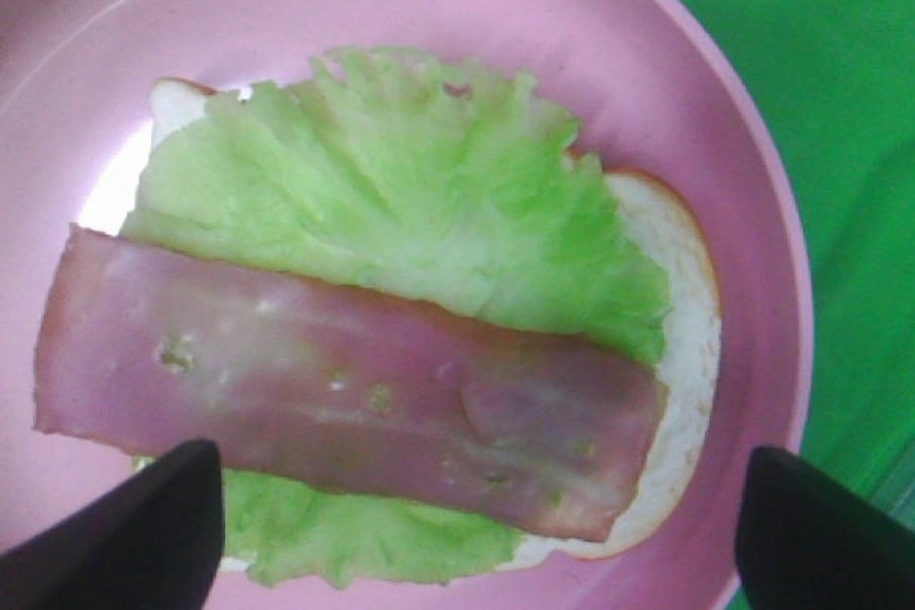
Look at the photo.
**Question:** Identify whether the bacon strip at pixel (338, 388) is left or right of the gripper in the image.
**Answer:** left

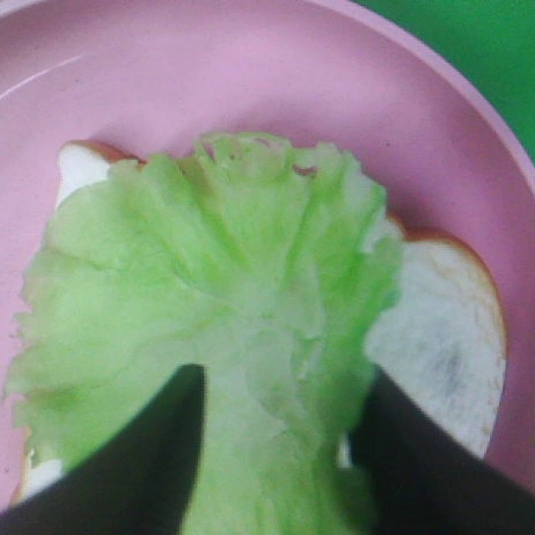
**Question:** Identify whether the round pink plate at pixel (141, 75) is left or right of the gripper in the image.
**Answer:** left

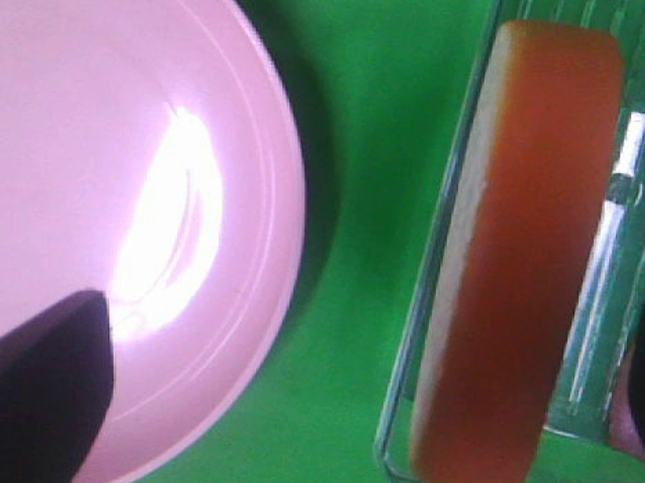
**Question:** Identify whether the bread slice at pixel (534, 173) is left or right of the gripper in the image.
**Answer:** right

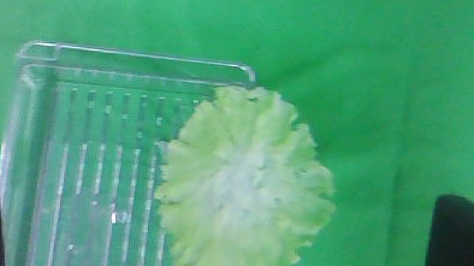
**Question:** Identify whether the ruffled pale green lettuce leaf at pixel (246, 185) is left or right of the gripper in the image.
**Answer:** right

